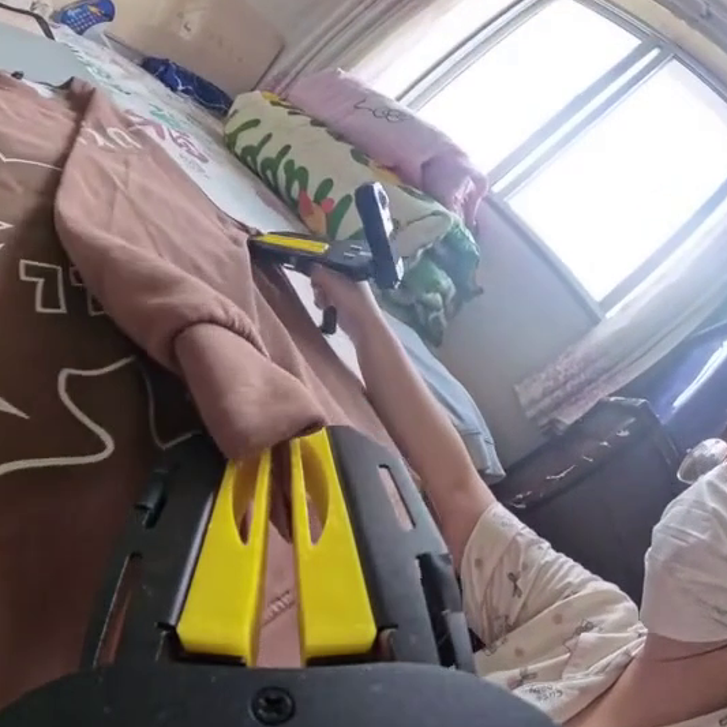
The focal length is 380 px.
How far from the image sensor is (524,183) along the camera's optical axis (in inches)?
88.16

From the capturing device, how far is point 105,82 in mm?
965

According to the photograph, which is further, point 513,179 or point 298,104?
point 513,179

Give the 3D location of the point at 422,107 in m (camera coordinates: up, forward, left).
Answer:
(1.911, 2.549, -0.509)

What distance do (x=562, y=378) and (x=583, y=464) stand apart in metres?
0.68

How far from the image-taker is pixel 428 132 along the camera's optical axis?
58.73 inches

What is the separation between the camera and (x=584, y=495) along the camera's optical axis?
102.2 centimetres

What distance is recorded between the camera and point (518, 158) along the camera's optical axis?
2244 millimetres

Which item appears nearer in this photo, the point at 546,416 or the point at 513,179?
the point at 546,416

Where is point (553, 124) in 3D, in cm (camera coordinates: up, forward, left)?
(155.5, 212.8, -129.2)

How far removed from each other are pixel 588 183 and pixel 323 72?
1.67 m

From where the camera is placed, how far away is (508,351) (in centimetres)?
199.2

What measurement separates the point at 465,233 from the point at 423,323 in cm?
43.4

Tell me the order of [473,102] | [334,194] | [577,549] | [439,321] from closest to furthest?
[577,549]
[334,194]
[439,321]
[473,102]

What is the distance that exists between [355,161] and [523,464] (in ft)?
4.94

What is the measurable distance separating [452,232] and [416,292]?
10.61 inches

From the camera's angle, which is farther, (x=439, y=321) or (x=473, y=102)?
(x=473, y=102)

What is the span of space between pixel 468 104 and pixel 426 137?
4.661 feet

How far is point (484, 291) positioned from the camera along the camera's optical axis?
206.3 cm

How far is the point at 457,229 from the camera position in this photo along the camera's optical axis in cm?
140.3

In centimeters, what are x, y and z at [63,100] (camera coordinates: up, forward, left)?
(61.0, 55.3, 60.8)

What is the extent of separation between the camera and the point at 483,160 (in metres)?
2.38

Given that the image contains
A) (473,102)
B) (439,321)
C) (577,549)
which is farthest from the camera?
(473,102)
